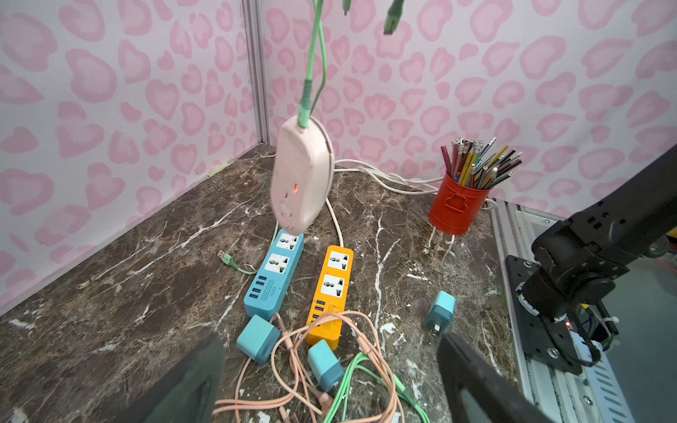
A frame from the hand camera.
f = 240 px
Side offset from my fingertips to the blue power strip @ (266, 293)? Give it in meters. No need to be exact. 0.10 to the left
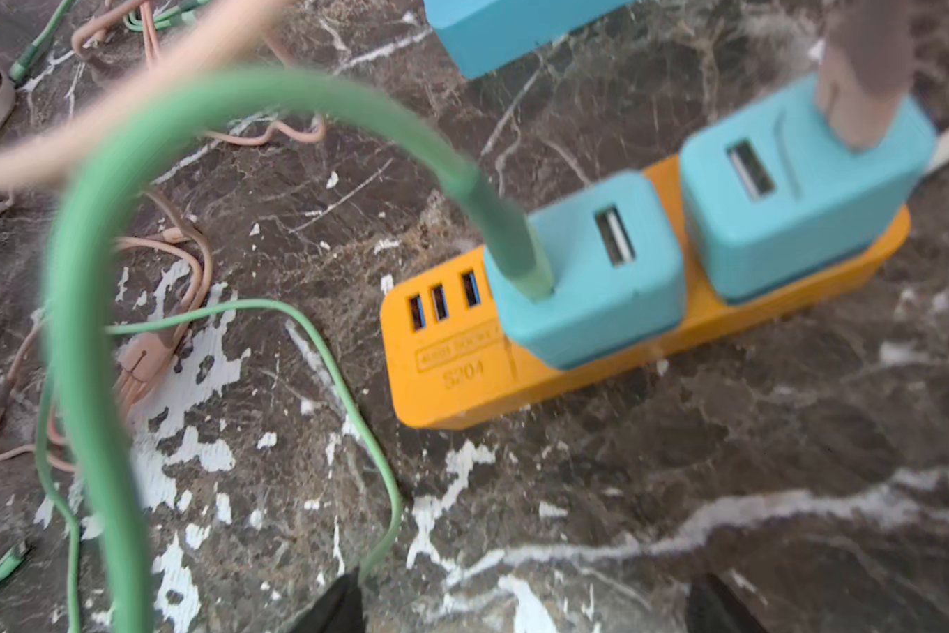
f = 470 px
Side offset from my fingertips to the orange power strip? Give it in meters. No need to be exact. 0.02 to the left
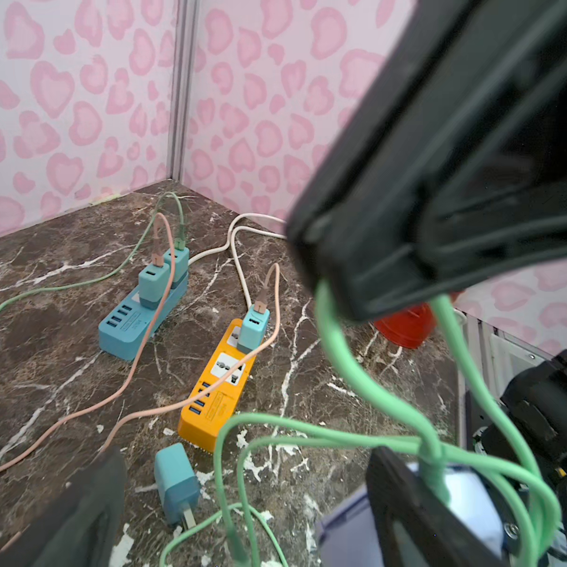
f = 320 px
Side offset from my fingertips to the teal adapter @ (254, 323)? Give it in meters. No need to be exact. 0.01 to the right
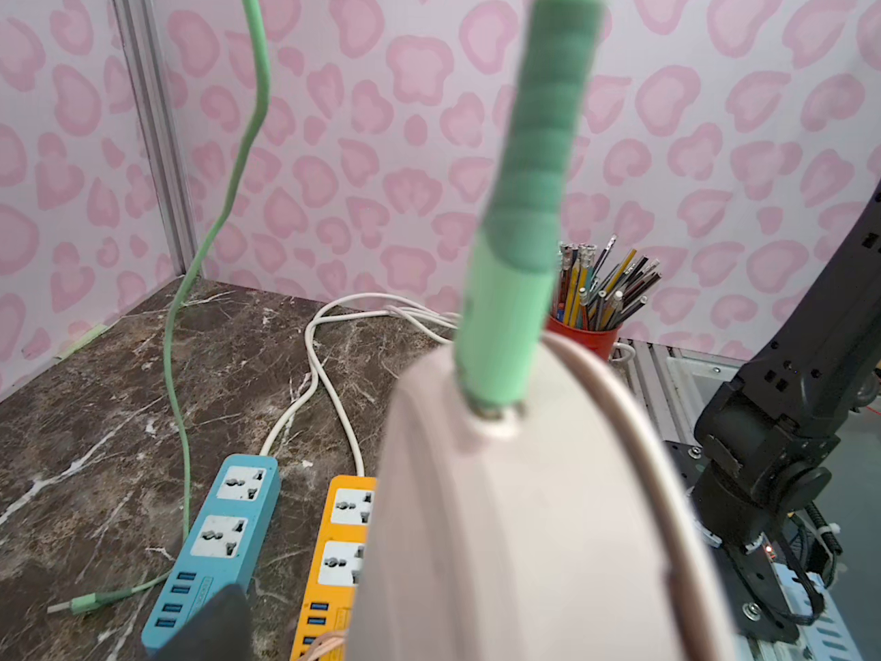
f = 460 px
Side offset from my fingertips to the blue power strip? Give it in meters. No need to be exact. 0.17 to the left
